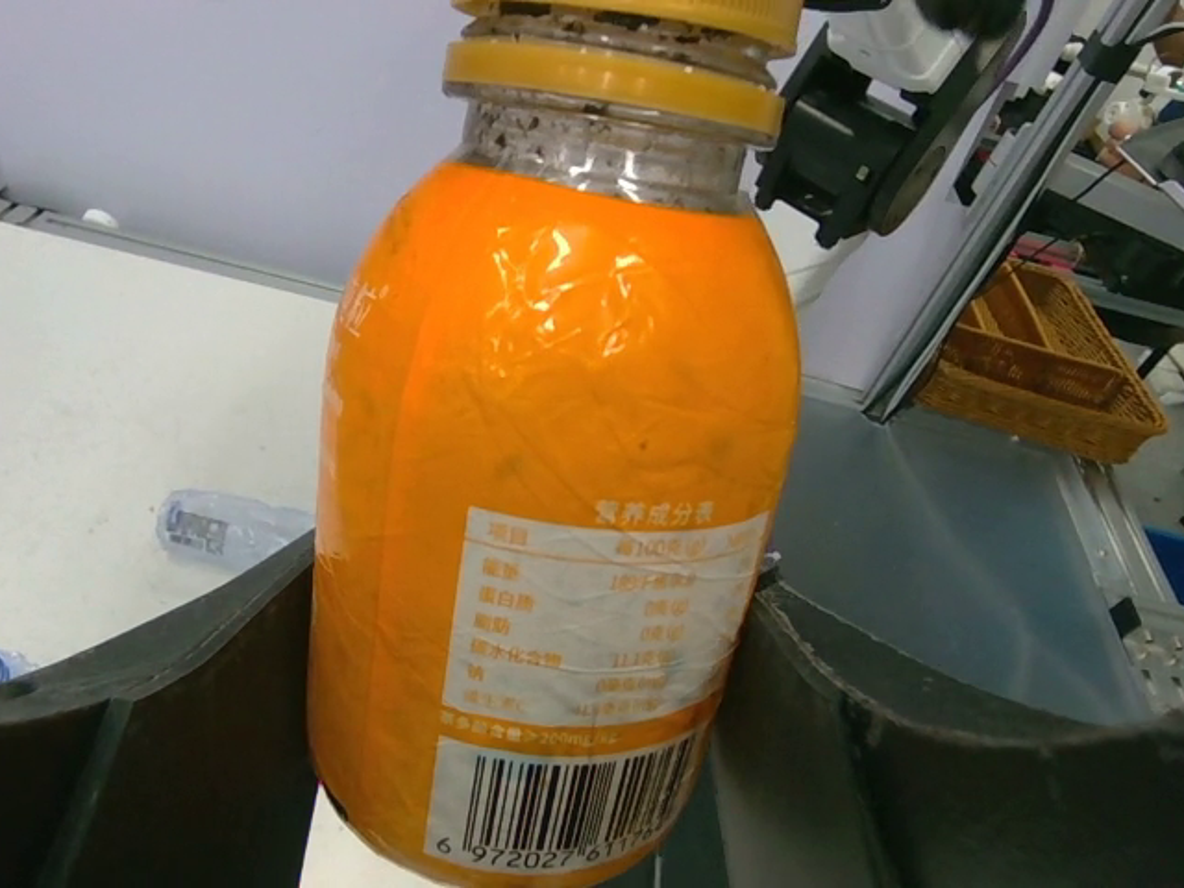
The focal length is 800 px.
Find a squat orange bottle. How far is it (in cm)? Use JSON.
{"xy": [561, 393], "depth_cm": 7.9}
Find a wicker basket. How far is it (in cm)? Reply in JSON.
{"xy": [1094, 433], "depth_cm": 91.1}
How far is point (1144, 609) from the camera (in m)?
0.761
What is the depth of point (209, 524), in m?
0.593
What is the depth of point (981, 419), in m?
0.927
